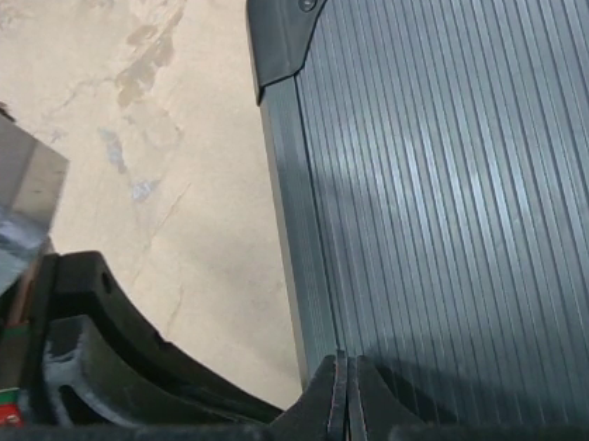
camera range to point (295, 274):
0.169 m
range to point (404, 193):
0.149 m
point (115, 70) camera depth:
0.402 m
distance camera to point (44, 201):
0.138 m
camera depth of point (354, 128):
0.159 m
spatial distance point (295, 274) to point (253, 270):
0.148 m
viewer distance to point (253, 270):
0.316 m
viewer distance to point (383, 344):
0.150 m
